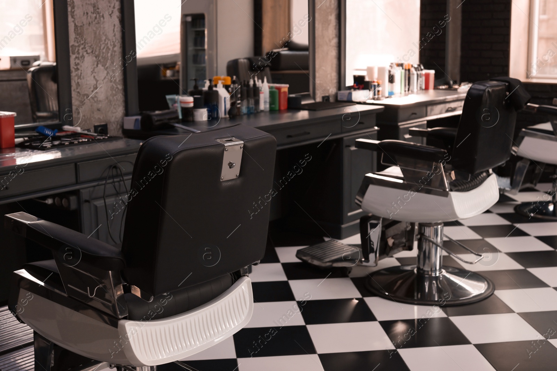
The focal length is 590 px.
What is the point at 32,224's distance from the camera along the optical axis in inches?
65.2

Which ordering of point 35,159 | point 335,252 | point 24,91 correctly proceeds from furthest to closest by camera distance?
point 335,252, point 24,91, point 35,159

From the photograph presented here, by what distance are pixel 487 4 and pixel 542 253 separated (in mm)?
3084

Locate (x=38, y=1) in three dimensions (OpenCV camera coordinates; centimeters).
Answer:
(-110, -85, 270)

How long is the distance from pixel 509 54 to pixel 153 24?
154 inches

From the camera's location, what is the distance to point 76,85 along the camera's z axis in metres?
2.90

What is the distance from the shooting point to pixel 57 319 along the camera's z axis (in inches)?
64.8

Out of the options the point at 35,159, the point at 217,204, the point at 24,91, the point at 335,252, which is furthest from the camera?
the point at 335,252

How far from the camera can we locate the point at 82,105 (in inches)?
116

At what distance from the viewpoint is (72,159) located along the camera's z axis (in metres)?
2.33

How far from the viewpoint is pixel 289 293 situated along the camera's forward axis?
121 inches

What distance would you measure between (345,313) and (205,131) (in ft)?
5.09

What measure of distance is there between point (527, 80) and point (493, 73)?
33 cm

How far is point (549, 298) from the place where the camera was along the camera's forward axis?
2.97 m

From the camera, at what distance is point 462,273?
320 cm

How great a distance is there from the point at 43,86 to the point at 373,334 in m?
1.91

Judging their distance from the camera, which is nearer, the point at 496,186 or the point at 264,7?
the point at 496,186

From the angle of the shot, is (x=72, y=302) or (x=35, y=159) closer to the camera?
(x=72, y=302)

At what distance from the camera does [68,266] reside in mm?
1600

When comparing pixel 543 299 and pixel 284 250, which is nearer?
pixel 543 299

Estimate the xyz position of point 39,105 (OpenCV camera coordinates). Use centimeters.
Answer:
(-113, -38, 276)

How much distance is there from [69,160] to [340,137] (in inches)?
76.3

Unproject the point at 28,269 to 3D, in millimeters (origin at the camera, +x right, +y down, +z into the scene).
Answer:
(-753, 255, 1768)
